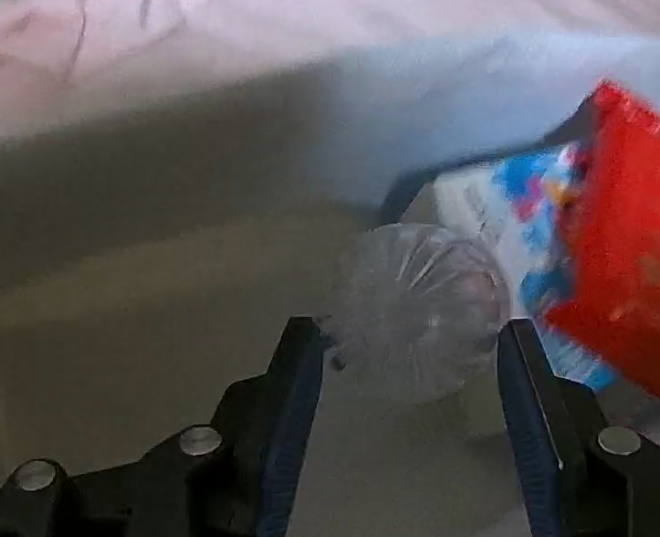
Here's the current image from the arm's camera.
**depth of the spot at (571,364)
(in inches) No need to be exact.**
The depth is 6 in.

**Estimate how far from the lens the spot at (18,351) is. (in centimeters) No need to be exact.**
Somewhere near 16 cm.

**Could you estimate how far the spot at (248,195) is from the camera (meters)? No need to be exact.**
About 0.16 m from the camera.

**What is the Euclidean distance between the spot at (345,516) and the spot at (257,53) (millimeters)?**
That's roughly 193 mm.

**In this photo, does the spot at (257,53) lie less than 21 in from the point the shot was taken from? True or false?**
true

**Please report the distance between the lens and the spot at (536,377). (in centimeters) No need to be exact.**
9 cm or so.

